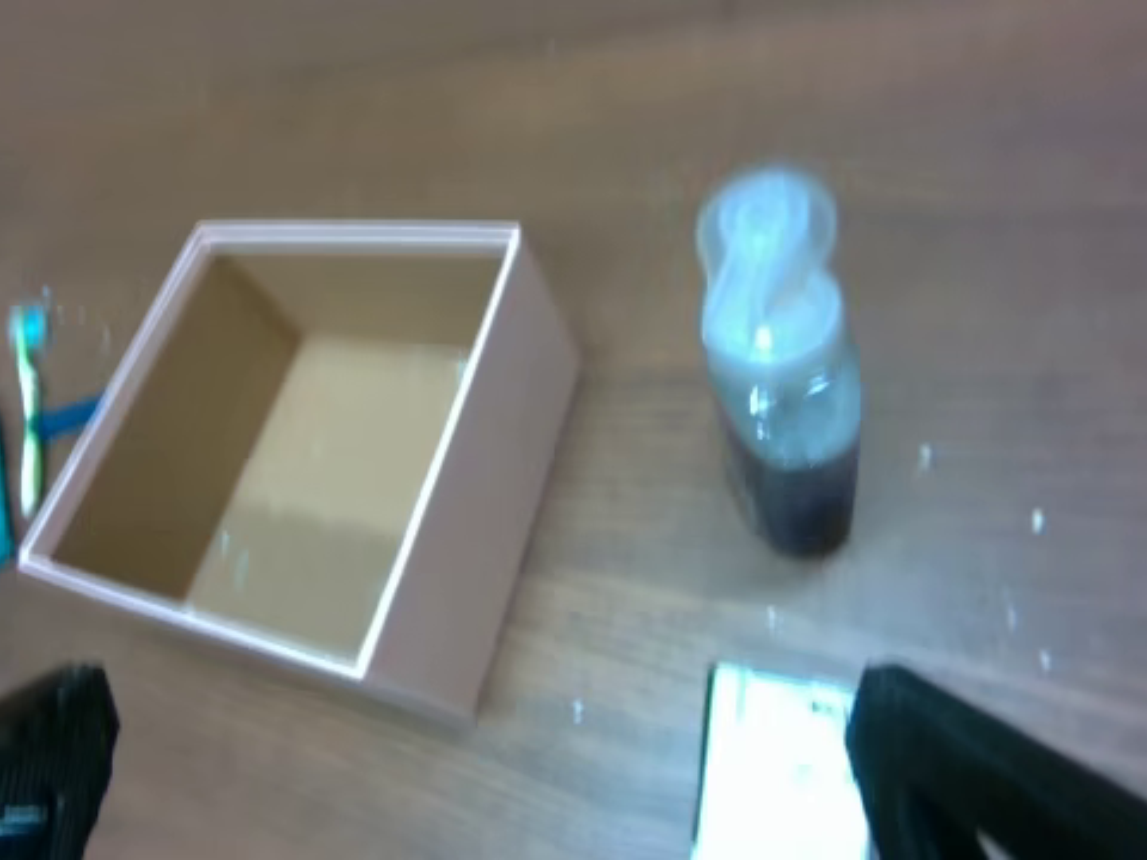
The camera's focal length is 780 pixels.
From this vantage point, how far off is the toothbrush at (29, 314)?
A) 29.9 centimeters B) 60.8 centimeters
B
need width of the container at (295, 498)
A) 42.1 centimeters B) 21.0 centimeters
B
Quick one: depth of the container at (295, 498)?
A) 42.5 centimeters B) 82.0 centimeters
A
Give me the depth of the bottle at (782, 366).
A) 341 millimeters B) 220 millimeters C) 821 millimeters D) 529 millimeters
B
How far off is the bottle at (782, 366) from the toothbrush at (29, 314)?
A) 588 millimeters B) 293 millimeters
A
